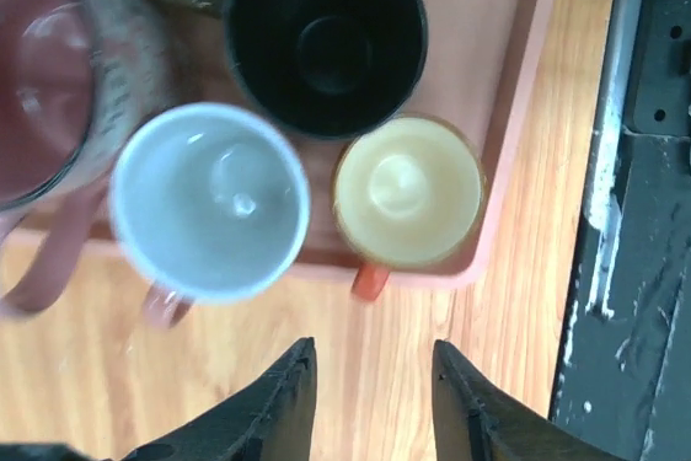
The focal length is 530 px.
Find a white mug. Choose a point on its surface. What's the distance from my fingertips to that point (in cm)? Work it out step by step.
Where the fingertips would meet: pixel (373, 349), depth ≈ 14.9 cm
White mug: pixel (209, 198), depth ≈ 25.6 cm
Forward = object depth − fingertip depth = 25.6 − 14.9 = 10.7 cm
Right of the fingertips ≈ -8.0 cm
Down from the fingertips ≈ -6.0 cm
Distance = √(forward² + right² + down²) = √(10.7² + (-8.0)² + (-6.0)²) = 14.6 cm
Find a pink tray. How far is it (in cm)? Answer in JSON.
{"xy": [512, 122], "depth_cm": 24.7}
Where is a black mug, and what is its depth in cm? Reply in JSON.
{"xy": [327, 54], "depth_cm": 24.8}
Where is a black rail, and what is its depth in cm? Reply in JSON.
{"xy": [684, 232], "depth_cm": 30.2}
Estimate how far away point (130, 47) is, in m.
0.17
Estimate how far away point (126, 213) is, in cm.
18.6
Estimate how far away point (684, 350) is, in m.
0.32
